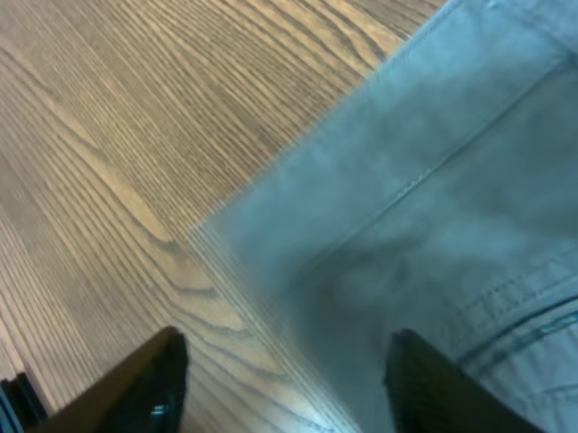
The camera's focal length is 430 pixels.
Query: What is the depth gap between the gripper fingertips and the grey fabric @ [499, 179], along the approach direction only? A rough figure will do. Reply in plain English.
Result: Along the gripper's pointing direction, the grey fabric @ [499, 179] lies ahead of the fingertips by 8 cm.
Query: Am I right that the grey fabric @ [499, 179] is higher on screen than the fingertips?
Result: Yes.
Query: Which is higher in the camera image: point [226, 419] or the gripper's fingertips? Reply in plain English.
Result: In the camera image, the gripper's fingertips appear higher than point [226, 419].
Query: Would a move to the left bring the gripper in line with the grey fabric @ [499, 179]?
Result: no
